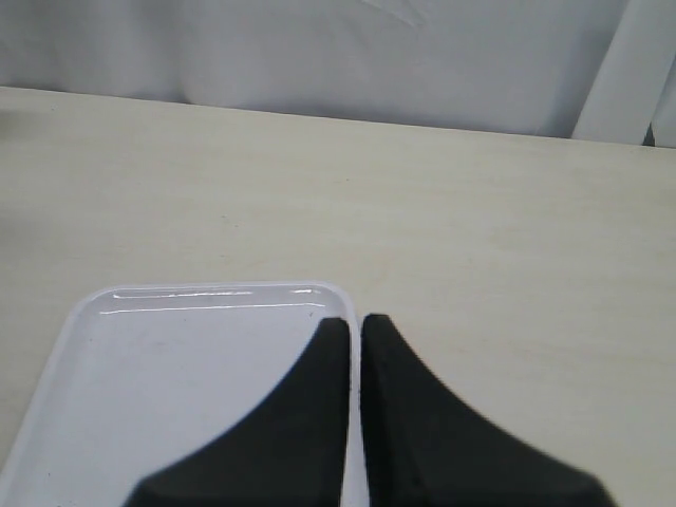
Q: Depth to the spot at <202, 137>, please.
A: It's 61.6 centimeters away.
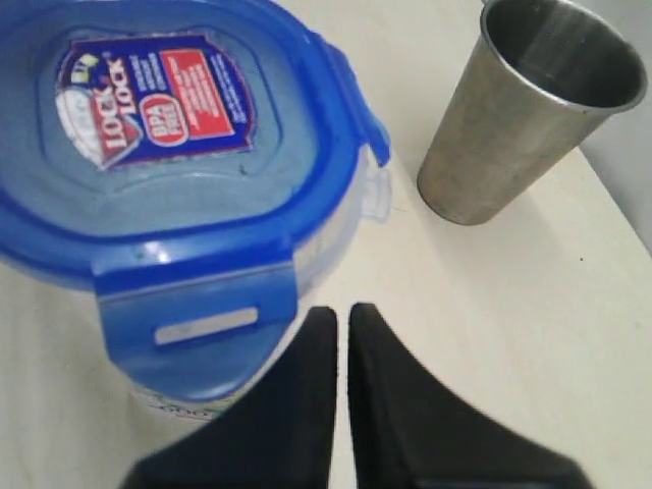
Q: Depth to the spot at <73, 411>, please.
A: It's 22.2 centimeters away.
